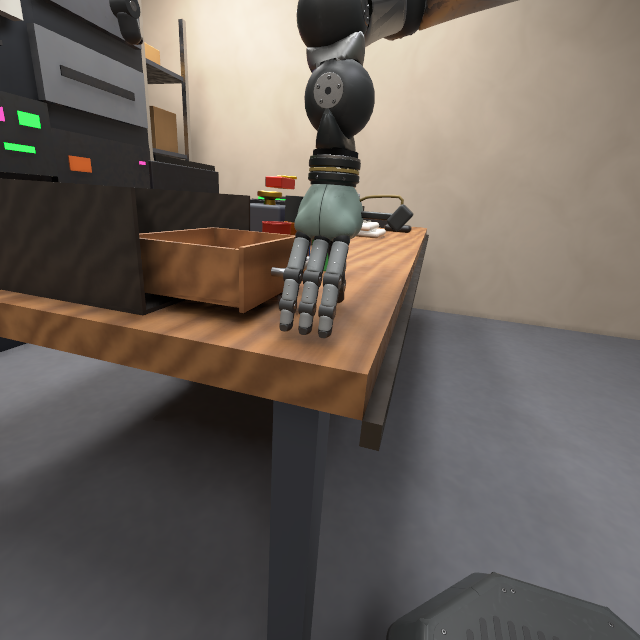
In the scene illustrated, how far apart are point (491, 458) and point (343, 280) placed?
120.5 cm

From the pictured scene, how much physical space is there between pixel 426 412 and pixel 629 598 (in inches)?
33.16

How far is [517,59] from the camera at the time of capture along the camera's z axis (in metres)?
2.566

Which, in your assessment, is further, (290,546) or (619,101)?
(619,101)

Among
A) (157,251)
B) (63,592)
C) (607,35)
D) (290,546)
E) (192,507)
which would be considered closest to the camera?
(157,251)

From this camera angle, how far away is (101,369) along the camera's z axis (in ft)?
5.956

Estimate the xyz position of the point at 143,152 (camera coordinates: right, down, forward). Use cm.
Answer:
(-127.3, -120.8, 256.3)

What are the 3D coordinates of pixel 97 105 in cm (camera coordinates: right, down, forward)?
(-136.2, -131.3, 217.6)

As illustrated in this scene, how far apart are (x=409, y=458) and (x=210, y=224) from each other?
1097 millimetres

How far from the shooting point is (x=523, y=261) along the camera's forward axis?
115.18 inches

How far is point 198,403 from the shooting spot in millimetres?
1581

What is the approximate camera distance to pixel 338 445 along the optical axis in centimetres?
137.2

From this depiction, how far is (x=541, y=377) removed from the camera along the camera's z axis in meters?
2.067

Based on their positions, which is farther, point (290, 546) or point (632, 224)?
point (632, 224)

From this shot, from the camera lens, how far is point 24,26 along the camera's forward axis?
70.74 inches

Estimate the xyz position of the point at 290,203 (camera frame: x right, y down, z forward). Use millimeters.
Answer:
(-36, -142, 432)

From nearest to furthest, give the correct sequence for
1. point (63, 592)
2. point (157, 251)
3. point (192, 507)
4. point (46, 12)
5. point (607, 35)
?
1. point (157, 251)
2. point (63, 592)
3. point (192, 507)
4. point (46, 12)
5. point (607, 35)

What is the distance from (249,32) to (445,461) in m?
3.610

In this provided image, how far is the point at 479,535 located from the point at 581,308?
102.58 inches

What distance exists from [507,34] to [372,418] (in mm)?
3324

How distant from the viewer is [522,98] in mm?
2622

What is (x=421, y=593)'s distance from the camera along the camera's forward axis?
86.7cm

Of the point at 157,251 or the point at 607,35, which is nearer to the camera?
the point at 157,251
